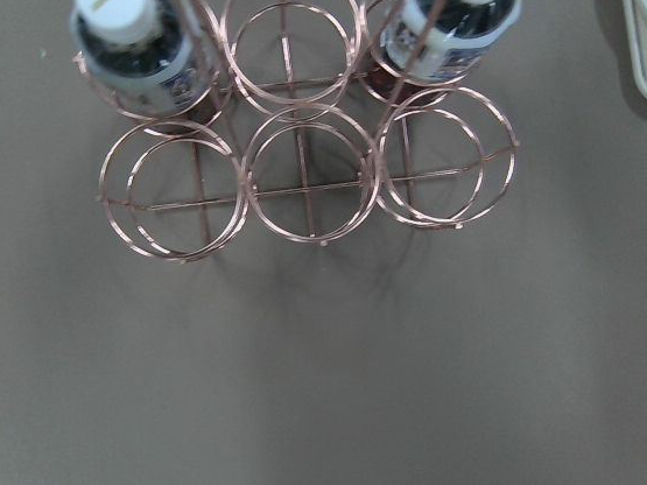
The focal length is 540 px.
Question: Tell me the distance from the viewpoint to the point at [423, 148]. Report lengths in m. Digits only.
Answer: 0.461

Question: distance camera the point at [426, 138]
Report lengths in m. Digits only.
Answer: 0.462

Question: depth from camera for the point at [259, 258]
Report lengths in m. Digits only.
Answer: 0.451

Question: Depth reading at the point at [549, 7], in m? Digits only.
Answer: 0.469

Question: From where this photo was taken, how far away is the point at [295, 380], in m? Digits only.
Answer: 0.452

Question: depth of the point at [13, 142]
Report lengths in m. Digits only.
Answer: 0.437

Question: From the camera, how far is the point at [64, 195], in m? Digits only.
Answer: 0.440

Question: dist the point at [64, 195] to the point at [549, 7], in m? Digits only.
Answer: 0.435

